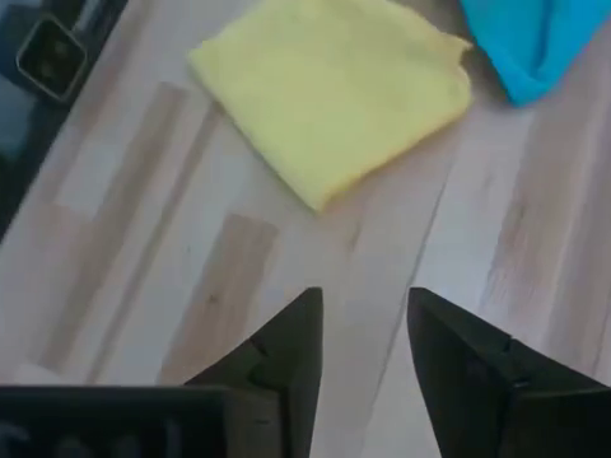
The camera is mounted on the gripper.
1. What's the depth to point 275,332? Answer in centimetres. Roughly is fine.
8 centimetres
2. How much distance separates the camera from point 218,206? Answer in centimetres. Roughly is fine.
29 centimetres
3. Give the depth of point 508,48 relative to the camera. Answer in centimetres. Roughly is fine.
28 centimetres
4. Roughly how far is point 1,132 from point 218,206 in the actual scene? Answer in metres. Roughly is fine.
0.17 metres
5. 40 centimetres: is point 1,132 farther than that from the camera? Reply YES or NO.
NO
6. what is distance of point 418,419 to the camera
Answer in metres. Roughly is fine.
0.25 metres
